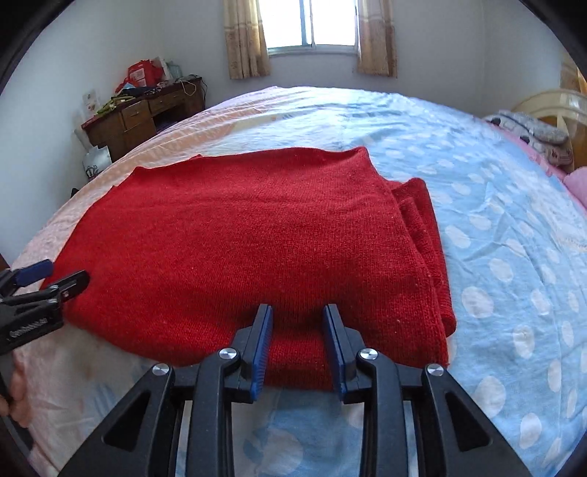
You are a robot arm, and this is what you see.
distance camera the point at <396, 166>
Answer:
Approximately 0.260 metres.
Give the 3D distance separating the point at <288, 107> and the point at <135, 342>.
Answer:
It comes to 0.640 metres.
how far away is the point at <366, 187> from the camera in this shot
Answer:
It's roughly 0.187 metres from the lens.
Quick one: depth of the point at <135, 342>?
Answer:
Roughly 0.103 metres.
I wonder if the point at <407, 246> is further away from the camera than the point at <288, 107>. Reply YES or NO.
Answer:
NO.
